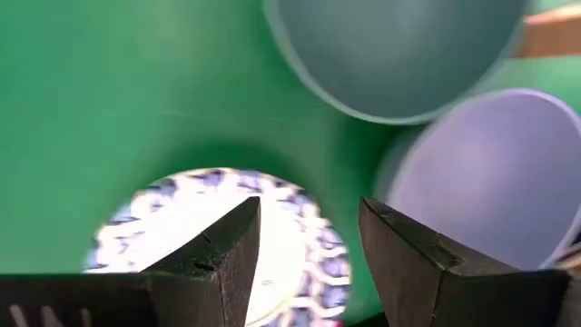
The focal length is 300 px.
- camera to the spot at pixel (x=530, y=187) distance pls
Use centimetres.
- 23.1 cm
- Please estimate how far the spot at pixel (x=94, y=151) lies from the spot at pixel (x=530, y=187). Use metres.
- 0.340 m
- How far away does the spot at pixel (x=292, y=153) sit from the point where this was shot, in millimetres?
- 239 mm
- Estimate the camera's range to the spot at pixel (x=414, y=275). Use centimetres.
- 7.1 cm
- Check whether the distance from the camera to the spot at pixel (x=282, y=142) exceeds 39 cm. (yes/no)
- no
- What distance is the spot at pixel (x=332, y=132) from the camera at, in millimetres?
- 239 mm
